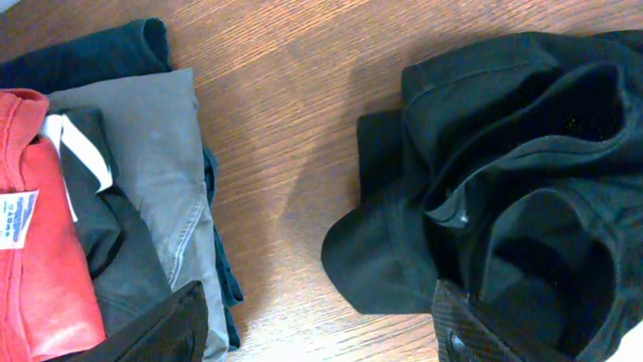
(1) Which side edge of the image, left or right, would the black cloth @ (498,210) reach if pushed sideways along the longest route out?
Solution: left
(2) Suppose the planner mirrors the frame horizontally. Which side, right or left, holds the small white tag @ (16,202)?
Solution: right
